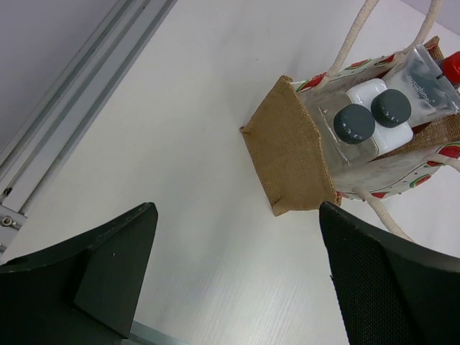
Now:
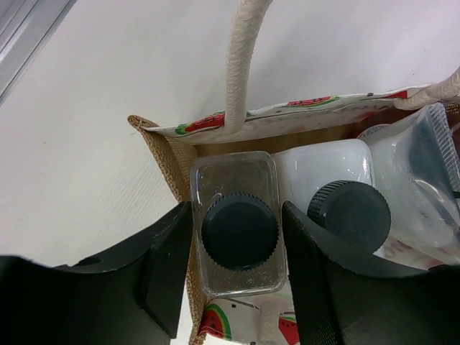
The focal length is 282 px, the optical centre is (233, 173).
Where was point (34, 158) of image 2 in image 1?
[128, 159]
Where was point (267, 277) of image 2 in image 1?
[370, 148]
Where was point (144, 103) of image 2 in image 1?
[209, 109]
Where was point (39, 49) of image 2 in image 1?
[121, 78]
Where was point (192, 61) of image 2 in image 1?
[236, 78]
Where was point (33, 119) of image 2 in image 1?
[123, 129]
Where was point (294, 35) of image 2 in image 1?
[295, 59]
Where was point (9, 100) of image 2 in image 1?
[101, 117]
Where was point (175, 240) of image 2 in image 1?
on the gripper
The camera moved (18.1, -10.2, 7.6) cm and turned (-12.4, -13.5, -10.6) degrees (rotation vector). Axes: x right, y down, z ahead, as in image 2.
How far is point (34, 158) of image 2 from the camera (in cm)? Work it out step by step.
Match in image 1: (128, 159)
Lens distortion: small
Corrected for the turn = (128, 159) rotated by (12.4, 13.5, 10.6) degrees = (206, 86)
Disparity in x = 206 − 34 = 172 px
Pixels from centre = 206 − 233 = -27 px
Depth = (focal length × move right − pixels from centre × move ahead) / disparity = (282 × 18.1 − (-27) × 7.6) / 172 = (5104.2 − (-205.2)) / 172 = 5309.4 / 172 = 30.9 cm
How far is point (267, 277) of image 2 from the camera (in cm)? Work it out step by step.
Match in image 1: (370, 148)
Lens distortion: small
Corrected for the turn = (370, 148) rotated by (12.4, 13.5, 10.6) degrees = (481, 113)
Disparity in x = 481 − 267 = 214 px
Pixels from centre = 481 − 233 = 248 px
Depth = (focal length × move right − pixels from centre × move ahead) / disparity = (282 × 18.1 − 248 × 7.6) / 214 = (5104.2 − 1884.8) / 214 = 3219.4 / 214 = 15.0 cm
